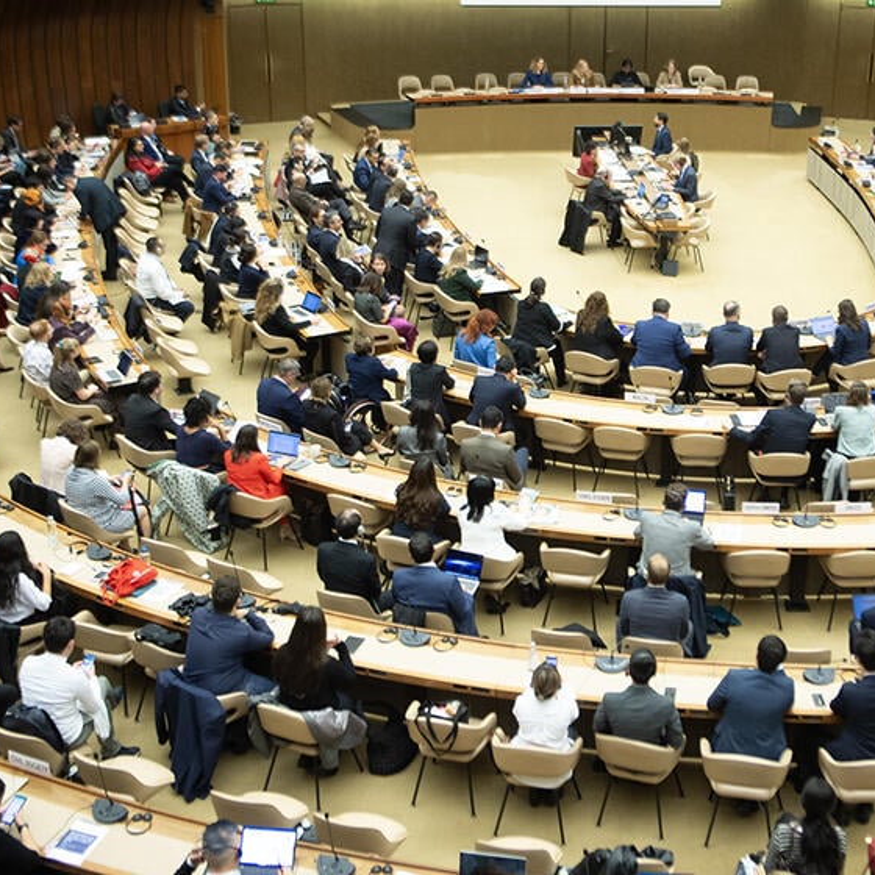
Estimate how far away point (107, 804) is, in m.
7.21
